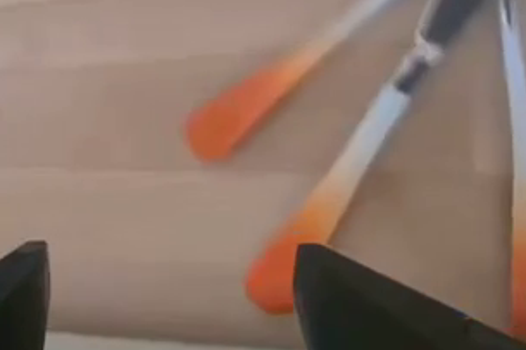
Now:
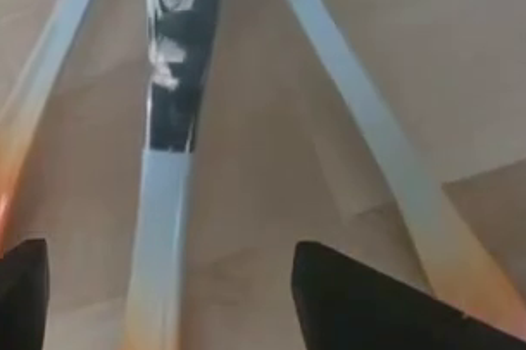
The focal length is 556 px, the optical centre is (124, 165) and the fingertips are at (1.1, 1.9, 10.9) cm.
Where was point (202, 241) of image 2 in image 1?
[389, 156]
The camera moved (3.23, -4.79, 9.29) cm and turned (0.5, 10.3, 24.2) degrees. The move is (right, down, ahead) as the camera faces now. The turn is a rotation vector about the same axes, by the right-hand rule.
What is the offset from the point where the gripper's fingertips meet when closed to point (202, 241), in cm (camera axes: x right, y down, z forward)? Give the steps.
In image 1: (389, 156)
Lens distortion: small
Corrected for the turn = (389, 156) rotated by (-0.5, -10.3, -24.2) degrees = (254, 80)
Disparity in y = 80 - 241 = -161 px
Pixels from centre = 80 - 165 = -85 px
Depth = (focal length * move down - pixels from centre * move ahead) / disparity = (556 * (-4.79) - (-85) * 9.29) / (-161) = (-2663.24 - (-789.65)) / (-161) = -1873.59 / (-161) = 11.6 cm
Right of the camera = (x - centre x) * depth / focal length = (202 - 124) * 11.6 / 556 = 1.6 cm
Down from the camera = (y - centre y) * depth / focal length = (241 - 165) * 11.6 / 556 = 1.6 cm
Offset = (right, down, depth) - fingertips = (1.6, 1.6, 11.6) - (1.1, 1.9, 10.9) = (0.5, -0.3, 0.7) cm
If I closed now, would that point be between the fingertips? maybe
